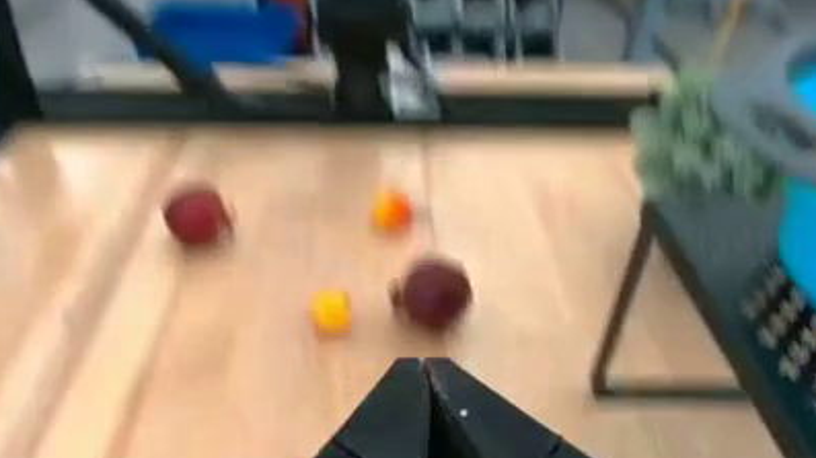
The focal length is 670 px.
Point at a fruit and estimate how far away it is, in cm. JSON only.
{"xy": [430, 296], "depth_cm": 43.4}
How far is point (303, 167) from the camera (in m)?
0.64
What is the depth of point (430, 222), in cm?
56.2
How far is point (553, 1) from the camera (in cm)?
219.7
